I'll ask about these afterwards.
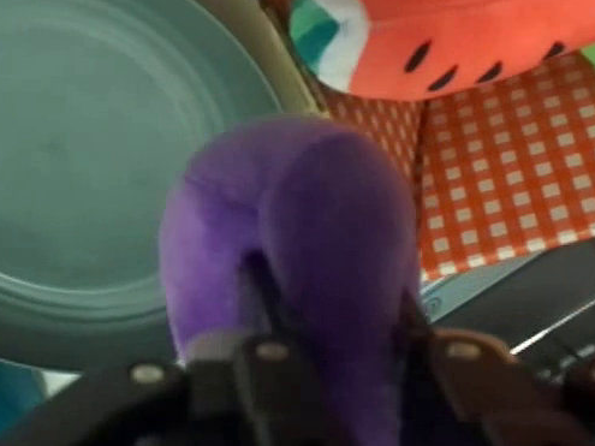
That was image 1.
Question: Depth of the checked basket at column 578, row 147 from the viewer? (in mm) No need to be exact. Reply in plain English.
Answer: Along the camera's viewing axis, the checked basket at column 578, row 147 is 346 mm out.

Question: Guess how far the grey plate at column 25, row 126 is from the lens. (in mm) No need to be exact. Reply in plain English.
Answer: The scene depth at the grey plate at column 25, row 126 is 428 mm.

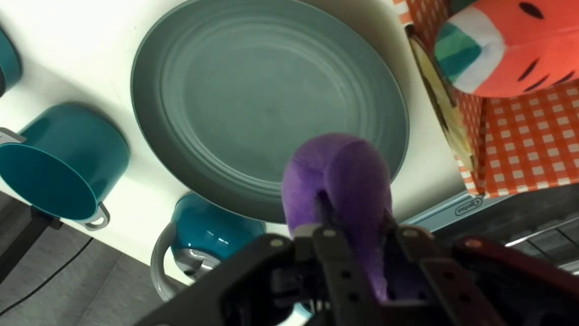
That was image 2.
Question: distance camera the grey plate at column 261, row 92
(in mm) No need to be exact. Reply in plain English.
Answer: The camera's distance to the grey plate at column 261, row 92 comes out to 352 mm.

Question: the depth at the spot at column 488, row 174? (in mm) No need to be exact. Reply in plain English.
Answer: In camera coordinates, the spot at column 488, row 174 has a depth of 251 mm.

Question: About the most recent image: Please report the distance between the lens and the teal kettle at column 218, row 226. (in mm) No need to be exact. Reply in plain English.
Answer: The depth of the teal kettle at column 218, row 226 is 447 mm.

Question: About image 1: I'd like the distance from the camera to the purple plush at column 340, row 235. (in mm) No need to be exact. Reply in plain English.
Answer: Relative to the camera, the purple plush at column 340, row 235 sits at a depth of 157 mm.

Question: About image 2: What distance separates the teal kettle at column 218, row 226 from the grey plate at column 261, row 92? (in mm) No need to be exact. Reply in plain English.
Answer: The vector from the teal kettle at column 218, row 226 to the grey plate at column 261, row 92 has a length of 182 mm.

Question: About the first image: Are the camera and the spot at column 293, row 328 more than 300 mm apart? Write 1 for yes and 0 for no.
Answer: 0

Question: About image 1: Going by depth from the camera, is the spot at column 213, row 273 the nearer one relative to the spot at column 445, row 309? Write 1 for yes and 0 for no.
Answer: 1

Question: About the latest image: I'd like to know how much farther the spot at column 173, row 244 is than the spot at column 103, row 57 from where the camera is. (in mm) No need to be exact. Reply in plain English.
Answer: Along the optical axis, the spot at column 173, row 244 is offset behind the spot at column 103, row 57 by 88 mm.

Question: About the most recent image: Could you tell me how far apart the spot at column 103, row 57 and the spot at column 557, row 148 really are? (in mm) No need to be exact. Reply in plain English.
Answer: The straight-line distance between the spot at column 103, row 57 and the spot at column 557, row 148 is 386 mm.

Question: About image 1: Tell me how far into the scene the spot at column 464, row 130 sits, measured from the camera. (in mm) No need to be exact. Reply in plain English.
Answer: The estimated depth of the spot at column 464, row 130 from the camera is 374 mm.

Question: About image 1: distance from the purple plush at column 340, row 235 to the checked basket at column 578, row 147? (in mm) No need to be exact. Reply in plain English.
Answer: The segment joining the purple plush at column 340, row 235 and the checked basket at column 578, row 147 has a length of 213 mm.

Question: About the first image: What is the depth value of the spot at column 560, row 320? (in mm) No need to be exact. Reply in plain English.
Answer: The spot at column 560, row 320 lies at roughly 410 mm from the camera.

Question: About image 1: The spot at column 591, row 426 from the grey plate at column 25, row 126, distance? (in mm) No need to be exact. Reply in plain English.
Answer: Between the spot at column 591, row 426 and the grey plate at column 25, row 126, the distance is 359 mm.

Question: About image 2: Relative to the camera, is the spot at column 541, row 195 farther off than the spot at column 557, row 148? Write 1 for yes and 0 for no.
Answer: 1

